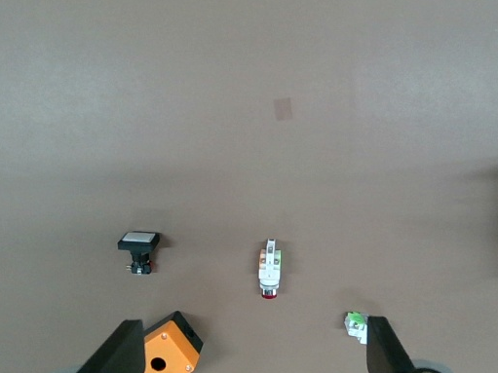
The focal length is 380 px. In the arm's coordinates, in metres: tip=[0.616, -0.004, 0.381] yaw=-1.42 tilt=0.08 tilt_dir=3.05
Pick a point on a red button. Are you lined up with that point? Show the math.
Red button: pixel (270, 270)
Going straight down, the gripper lands at: (279, 182)
Offset right in the image: about -0.015 m
Offset up in the image: about -0.119 m
Image right, in the arm's axes = (cos(yaw), sin(yaw)) = (cos(-1.42), sin(-1.42)) = (0.150, -0.989)
Image up, in the arm's axes = (-sin(yaw), cos(yaw)) = (0.989, 0.150)
Move = offset right * image right + offset up * image up = -0.015 * (0.150, -0.989) + (-0.119) * (0.989, 0.150) = (-0.120, -0.003) m
New position = tip + move = (0.616, -0.004) + (-0.120, -0.003) = (0.496, -0.007) m
Length of the move = sqrt((-0.120)^2 + (-0.003)^2) = 0.120 m
Lined up (within 0.02 m)? 0.120 >= 0.02, so no
